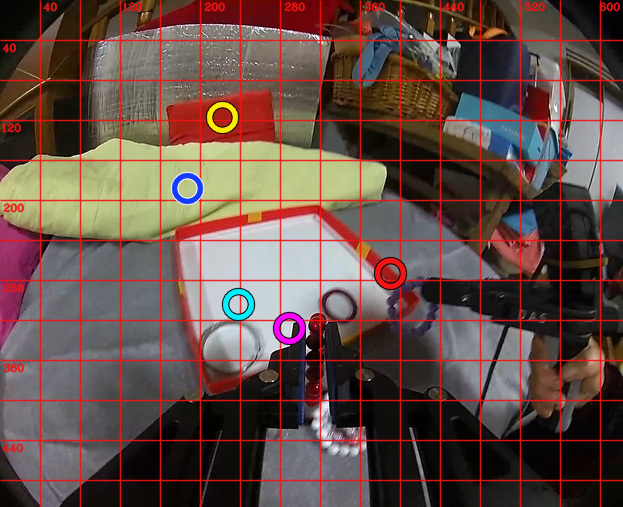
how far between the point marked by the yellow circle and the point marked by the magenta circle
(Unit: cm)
81.1 cm
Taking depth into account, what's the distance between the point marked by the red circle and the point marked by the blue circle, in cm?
36.5 cm
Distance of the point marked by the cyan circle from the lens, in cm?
27.0 cm
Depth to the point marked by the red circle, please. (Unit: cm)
32.6 cm
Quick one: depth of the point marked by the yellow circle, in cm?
70.2 cm
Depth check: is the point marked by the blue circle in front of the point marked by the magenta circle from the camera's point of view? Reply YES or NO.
NO
